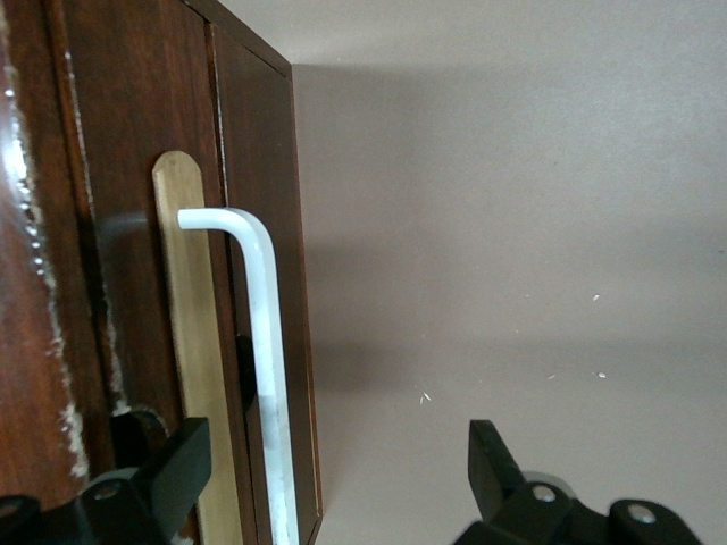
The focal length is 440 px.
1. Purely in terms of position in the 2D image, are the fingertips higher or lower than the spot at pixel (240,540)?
higher
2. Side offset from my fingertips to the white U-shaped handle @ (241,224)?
0.034 m to the left
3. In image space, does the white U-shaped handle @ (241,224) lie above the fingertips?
yes
